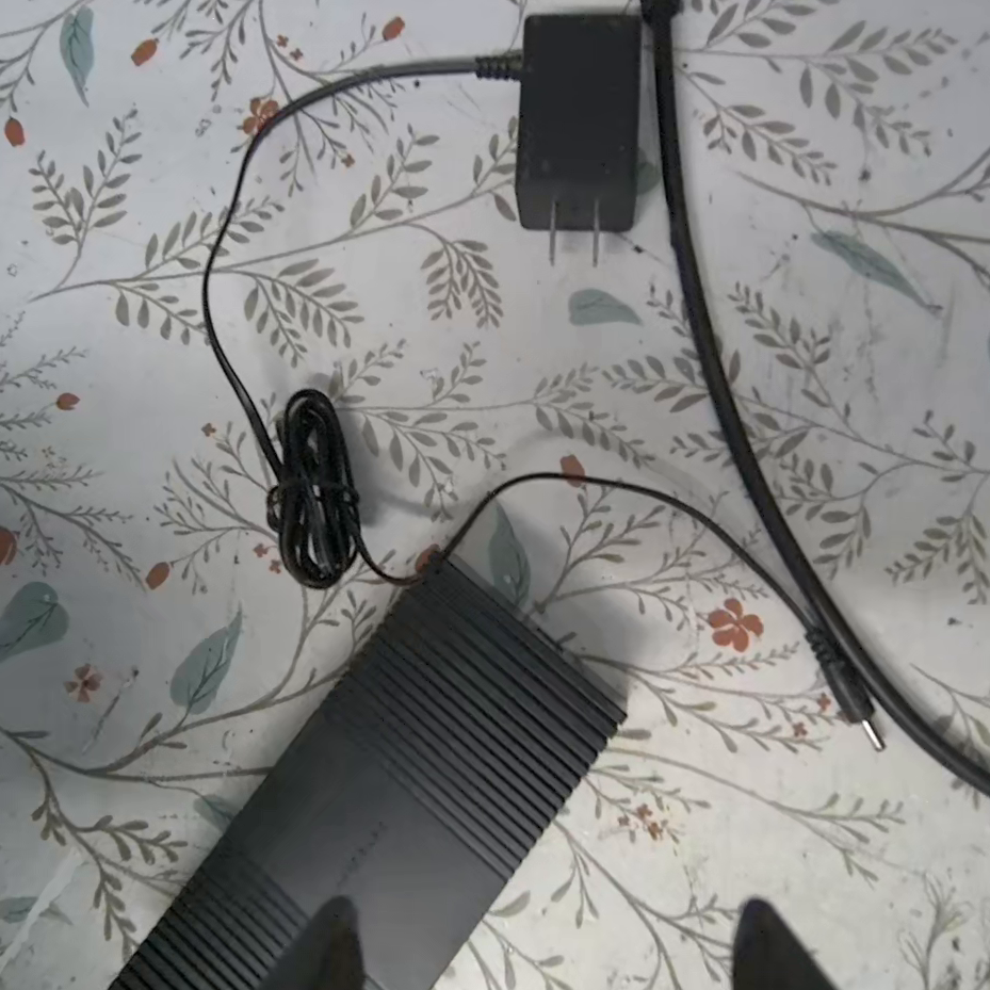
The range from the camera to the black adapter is 204mm.
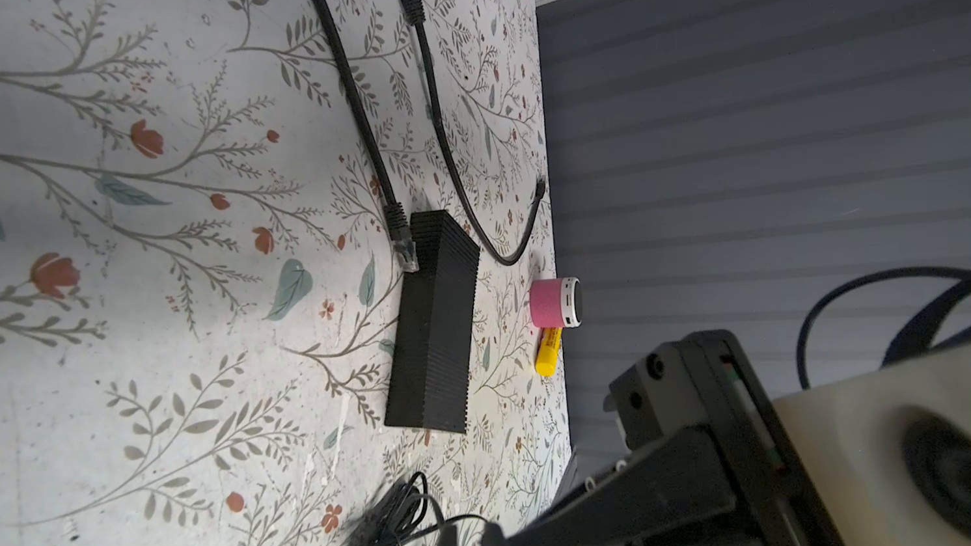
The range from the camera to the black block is 273mm.
